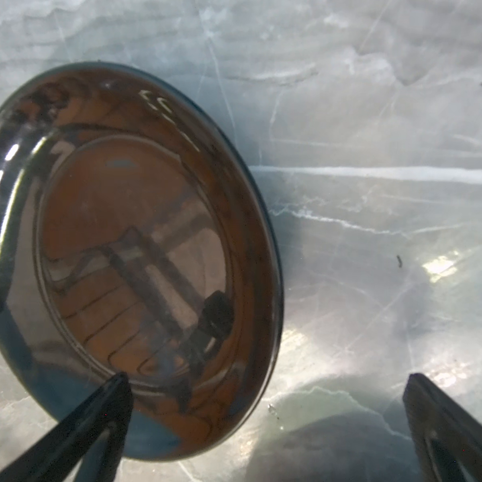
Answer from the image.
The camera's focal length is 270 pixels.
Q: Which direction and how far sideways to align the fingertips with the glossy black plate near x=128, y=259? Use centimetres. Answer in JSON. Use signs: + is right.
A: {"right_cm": -6.5}
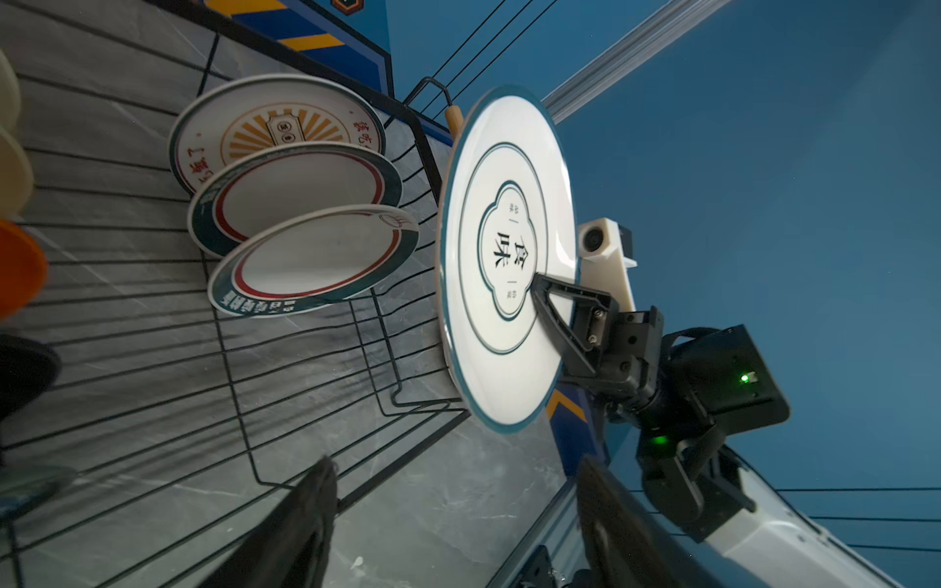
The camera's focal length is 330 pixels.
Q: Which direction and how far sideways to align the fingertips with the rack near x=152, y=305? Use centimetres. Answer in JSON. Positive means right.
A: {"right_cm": -24.9}
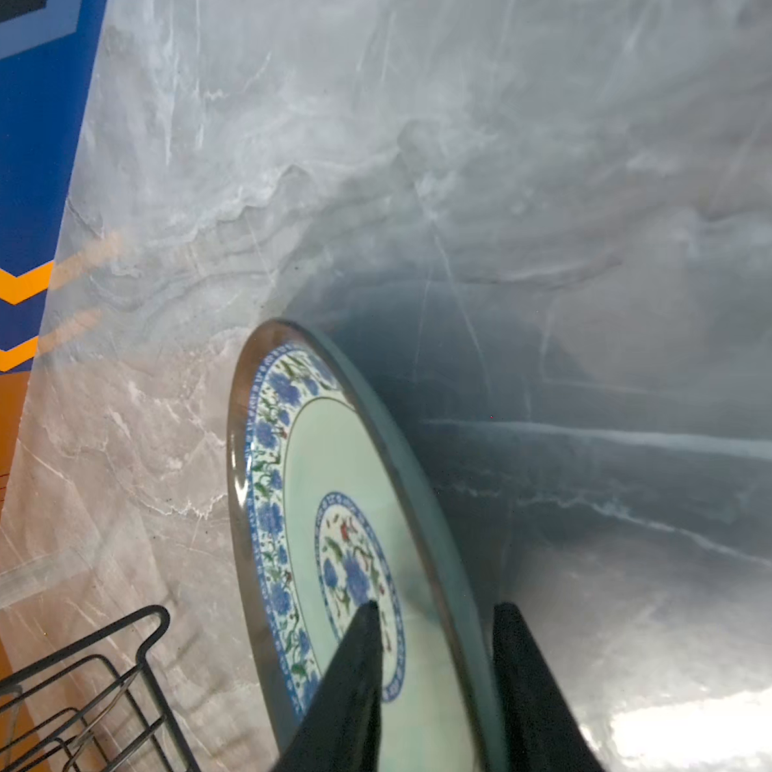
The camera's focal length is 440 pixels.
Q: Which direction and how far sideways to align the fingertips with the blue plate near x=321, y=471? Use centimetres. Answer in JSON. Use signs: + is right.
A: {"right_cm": -3.5}
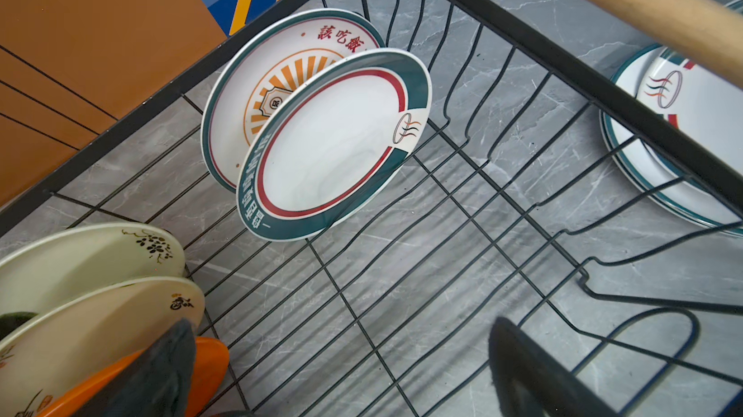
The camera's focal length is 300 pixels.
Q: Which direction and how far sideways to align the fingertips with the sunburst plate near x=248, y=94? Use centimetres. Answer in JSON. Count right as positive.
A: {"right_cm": -6.7}
